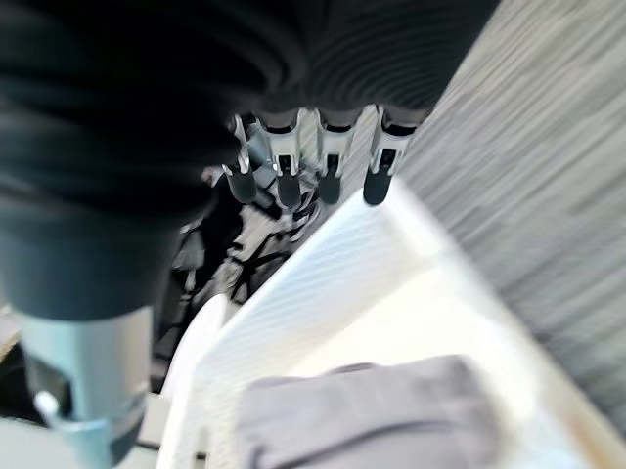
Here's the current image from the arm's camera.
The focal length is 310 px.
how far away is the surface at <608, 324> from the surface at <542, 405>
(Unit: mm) 93
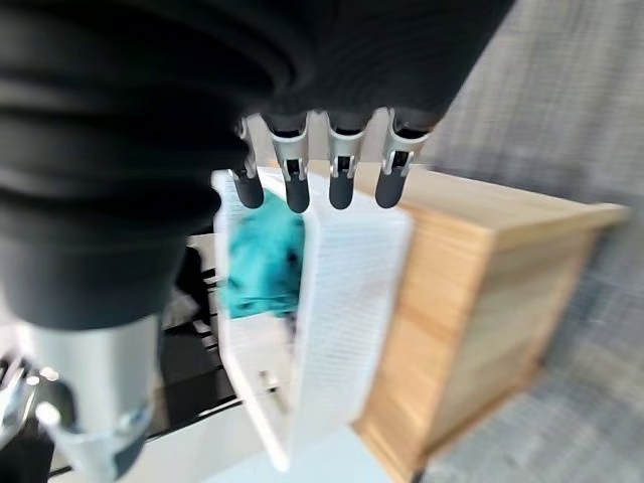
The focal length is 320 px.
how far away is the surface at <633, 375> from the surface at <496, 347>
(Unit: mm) 292
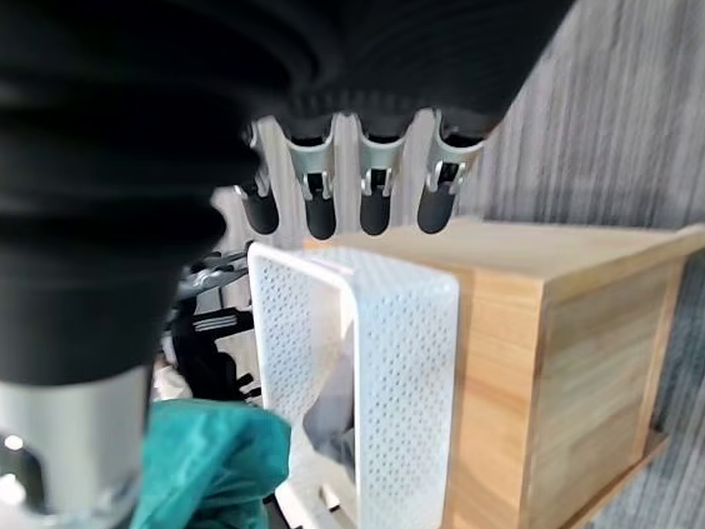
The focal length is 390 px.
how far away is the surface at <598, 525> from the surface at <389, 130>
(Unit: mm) 835
